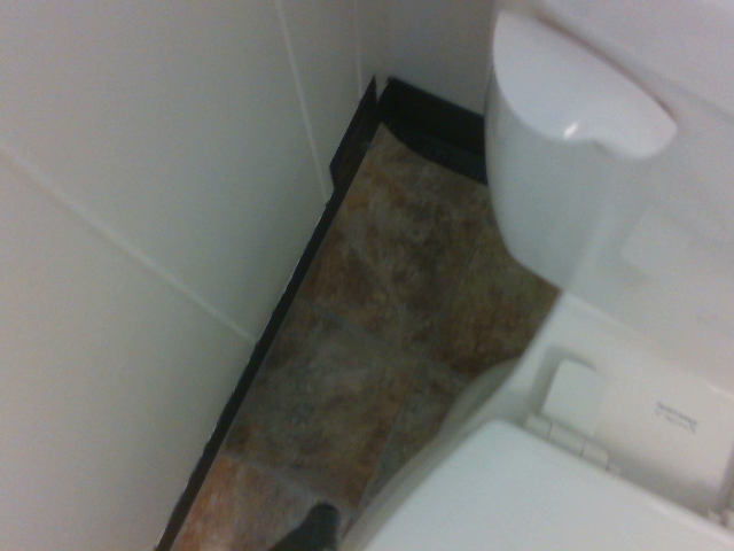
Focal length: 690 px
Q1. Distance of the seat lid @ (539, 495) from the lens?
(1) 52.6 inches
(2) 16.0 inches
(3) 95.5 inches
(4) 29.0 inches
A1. 2

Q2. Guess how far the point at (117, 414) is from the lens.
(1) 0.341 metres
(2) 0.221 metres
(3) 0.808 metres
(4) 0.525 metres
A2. 4

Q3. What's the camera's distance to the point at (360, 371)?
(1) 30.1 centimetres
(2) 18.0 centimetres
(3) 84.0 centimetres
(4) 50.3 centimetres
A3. 3

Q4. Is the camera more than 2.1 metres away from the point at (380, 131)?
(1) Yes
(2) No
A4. 2

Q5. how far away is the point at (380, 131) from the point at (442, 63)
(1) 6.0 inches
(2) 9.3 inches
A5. 1

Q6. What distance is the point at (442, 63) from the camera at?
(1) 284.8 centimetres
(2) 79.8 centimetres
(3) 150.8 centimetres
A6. 2

